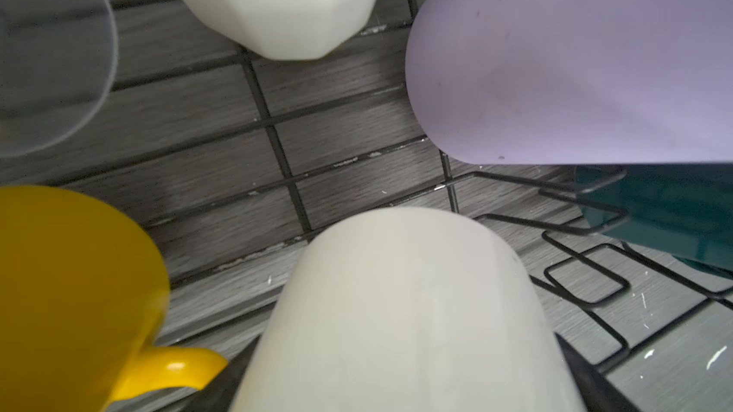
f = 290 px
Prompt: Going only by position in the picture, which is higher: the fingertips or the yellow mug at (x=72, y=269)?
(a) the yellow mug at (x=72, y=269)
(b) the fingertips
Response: (a) the yellow mug at (x=72, y=269)

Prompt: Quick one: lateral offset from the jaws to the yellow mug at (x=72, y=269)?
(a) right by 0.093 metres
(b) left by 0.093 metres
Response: (b) left by 0.093 metres

